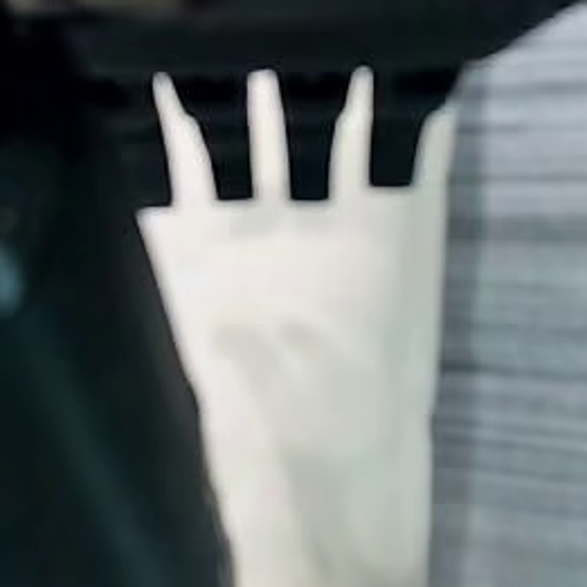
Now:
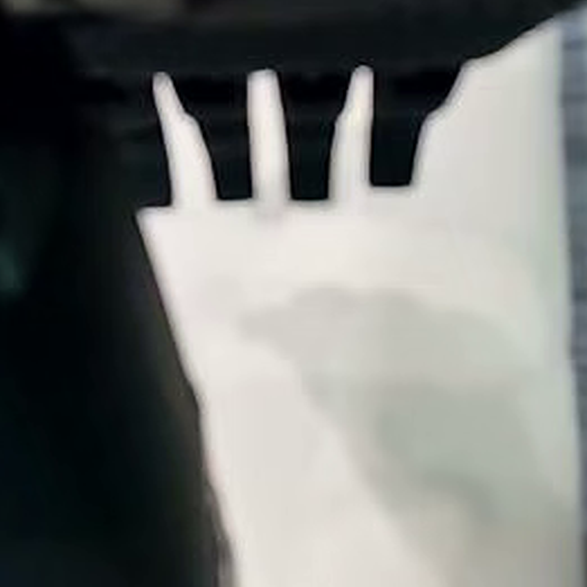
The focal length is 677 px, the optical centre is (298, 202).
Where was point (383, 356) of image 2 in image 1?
[208, 429]
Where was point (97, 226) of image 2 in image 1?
on the gripper
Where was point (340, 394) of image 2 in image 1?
hidden
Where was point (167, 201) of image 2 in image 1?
on the gripper
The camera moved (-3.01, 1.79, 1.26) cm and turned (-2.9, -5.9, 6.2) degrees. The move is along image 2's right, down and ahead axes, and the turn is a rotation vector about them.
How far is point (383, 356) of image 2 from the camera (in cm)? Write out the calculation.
Same point in image 1: (208, 429)
Lens distortion: small
Without the rotation = (208, 429) rotated by (2.9, 5.9, -6.2) degrees = (302, 395)
Shift in x = 302 − 383 = -81 px
Pixels from centre = 302 − 298 = 4 px
Depth = (focal length × move right − pixels from centre × move ahead) / shift = (677 × (-3.01) − 4 × 1.26) / (-81) = (-2037.77 − 5.04) / (-81) = -2042.81 / (-81) = 25.2 cm
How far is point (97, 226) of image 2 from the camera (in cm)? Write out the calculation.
Same point in image 1: it moves with the camera, so can't triangulate
Depth by eye ≈ 7.3 cm
